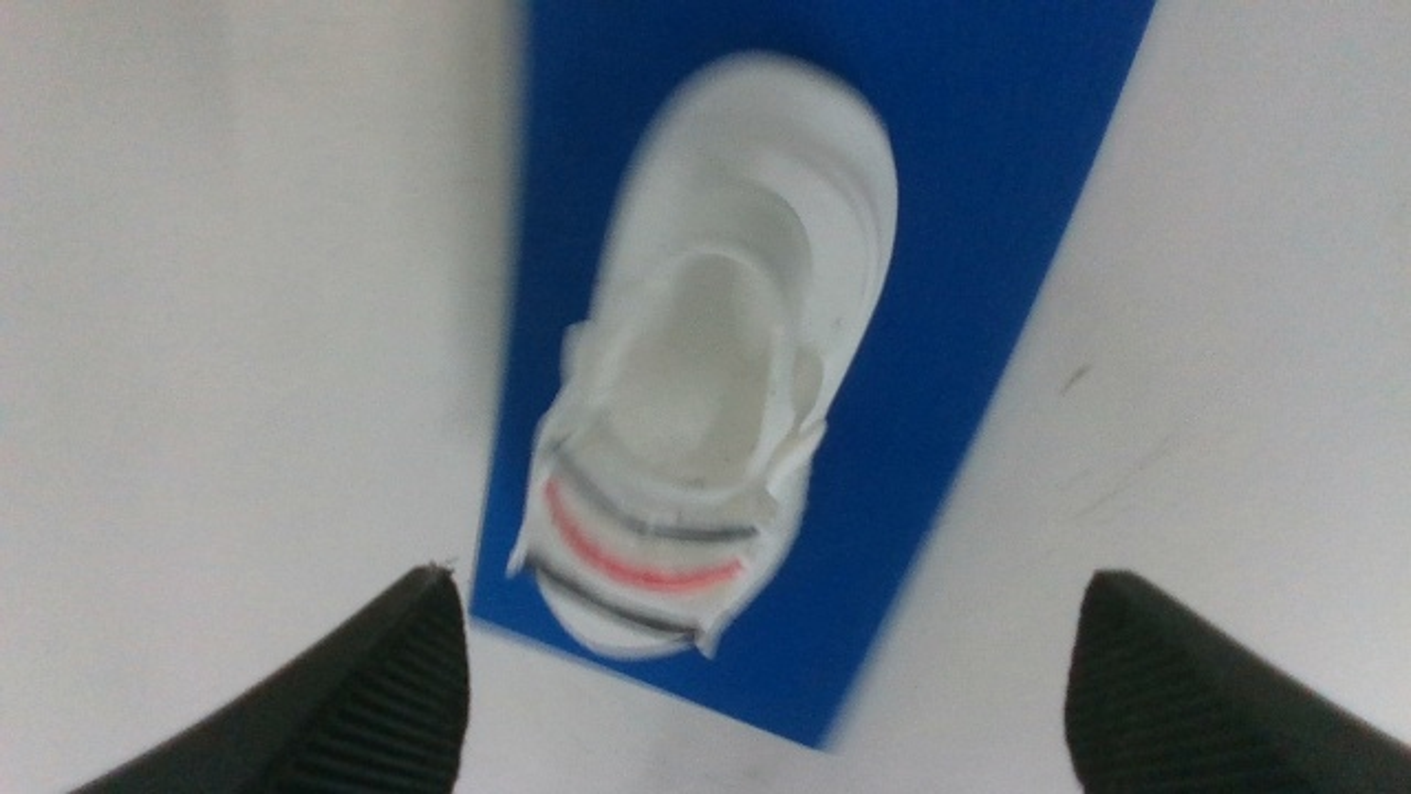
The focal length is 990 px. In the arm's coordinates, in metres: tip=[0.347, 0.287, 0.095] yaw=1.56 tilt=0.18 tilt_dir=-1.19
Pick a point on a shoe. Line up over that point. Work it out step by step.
Shoe: at (717, 378)
Spot straight below the gripper: (802, 413)
Offset right in the image ≈ -0.016 m
Offset up in the image ≈ 0.007 m
Image right, in the arm's axes = (cos(yaw), sin(yaw)) = (cos(1.56), sin(1.56)) = (0.011, 1.000)
Image up, in the arm's axes = (-sin(yaw), cos(yaw)) = (-1.000, 0.011)
Move = offset right * image right + offset up * image up = -0.016 * (0.011, 1.000) + 0.007 * (-1.000, 0.011) = (-0.007, -0.016) m
Goal = tip + move = (0.347, 0.287) + (-0.007, -0.016) = (0.340, 0.271) m
Length of the move = sqrt((-0.007)^2 + (-0.016)^2) = 0.017 m
Lined up to begin with (within 0.02 m)? 0.017 < 0.02, so yes
